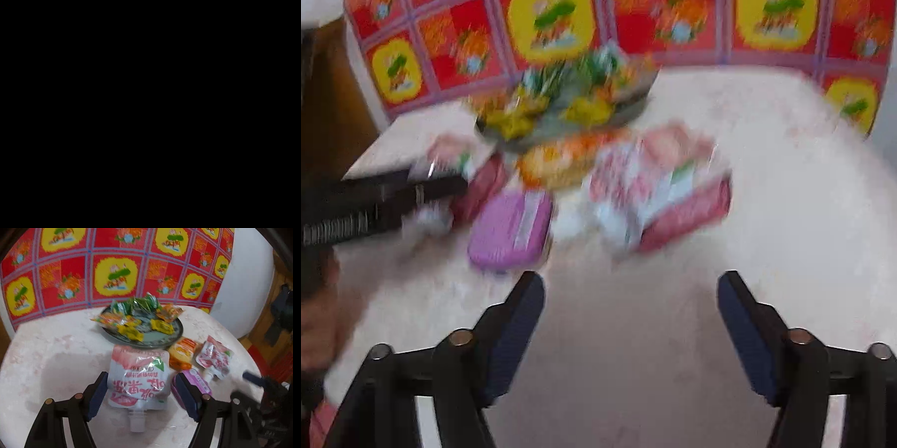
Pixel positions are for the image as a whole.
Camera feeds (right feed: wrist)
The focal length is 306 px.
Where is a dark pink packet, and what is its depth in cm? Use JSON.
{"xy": [686, 214], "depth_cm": 14.4}
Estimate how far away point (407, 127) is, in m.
0.352
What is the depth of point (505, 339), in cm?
7.5
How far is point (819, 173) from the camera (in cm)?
18.0
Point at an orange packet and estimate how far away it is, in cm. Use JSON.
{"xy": [566, 159], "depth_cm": 18.9}
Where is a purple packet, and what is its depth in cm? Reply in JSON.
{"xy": [510, 229], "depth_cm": 15.6}
